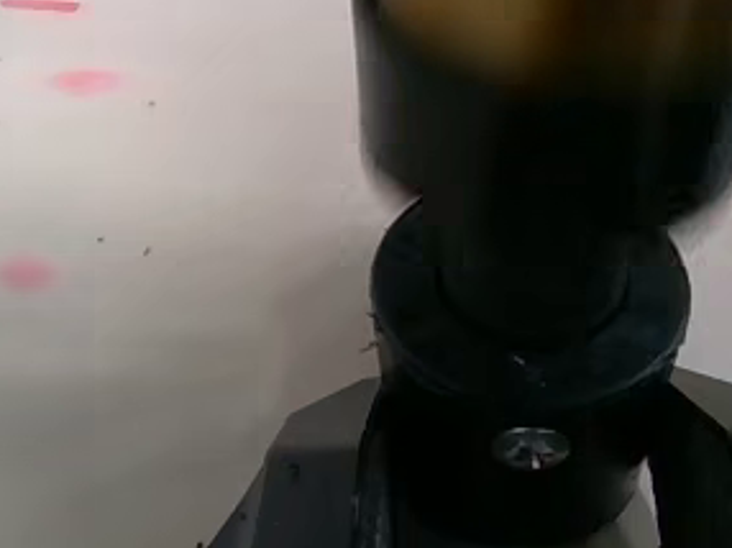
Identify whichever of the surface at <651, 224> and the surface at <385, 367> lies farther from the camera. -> the surface at <385, 367>
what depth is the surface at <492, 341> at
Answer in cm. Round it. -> 8 cm
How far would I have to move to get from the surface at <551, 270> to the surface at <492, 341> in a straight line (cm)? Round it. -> 1 cm
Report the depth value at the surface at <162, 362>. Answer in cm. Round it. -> 11 cm
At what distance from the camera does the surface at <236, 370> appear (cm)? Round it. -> 11 cm
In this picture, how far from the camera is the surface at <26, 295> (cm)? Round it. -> 11 cm
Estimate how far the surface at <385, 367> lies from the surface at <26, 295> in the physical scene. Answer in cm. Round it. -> 5 cm
